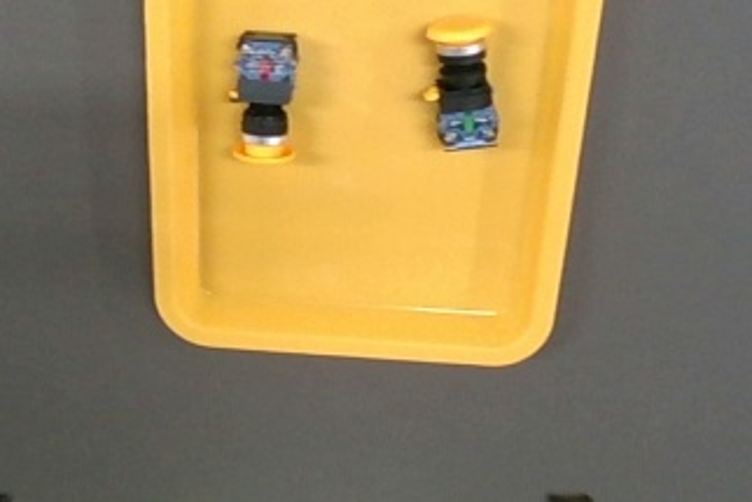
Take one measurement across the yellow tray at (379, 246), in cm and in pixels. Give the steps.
Actual size ≈ 26.3 cm
Edge pixels: (148, 80), (584, 104)
Apparent size = √((584 - 148)² + (104 - 80)²) = 437 px
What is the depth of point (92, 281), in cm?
63.7
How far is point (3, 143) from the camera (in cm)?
60.3
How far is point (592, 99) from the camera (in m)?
0.567
